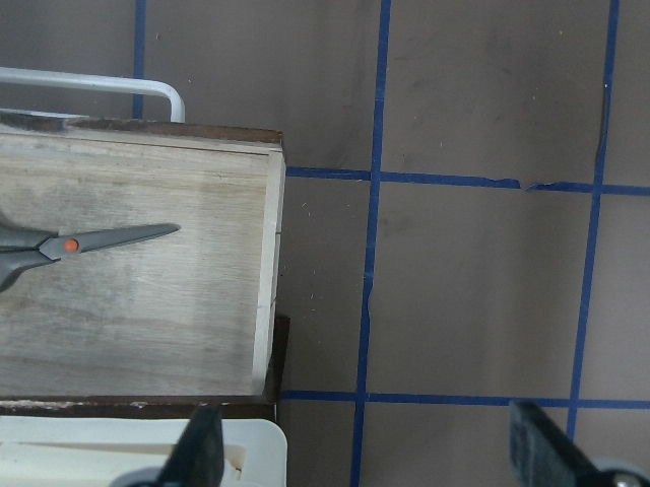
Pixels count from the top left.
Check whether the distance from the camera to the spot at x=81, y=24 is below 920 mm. Yes
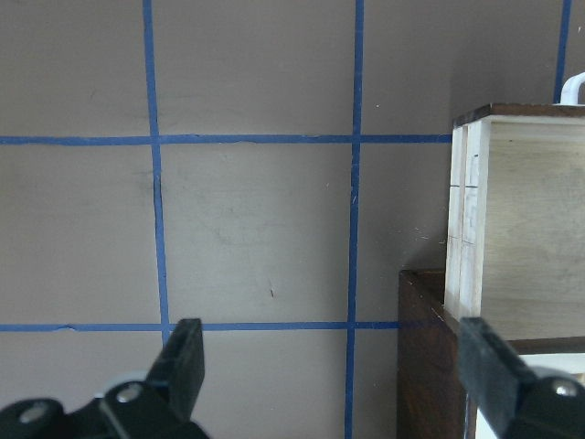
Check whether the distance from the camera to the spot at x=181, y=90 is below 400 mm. No
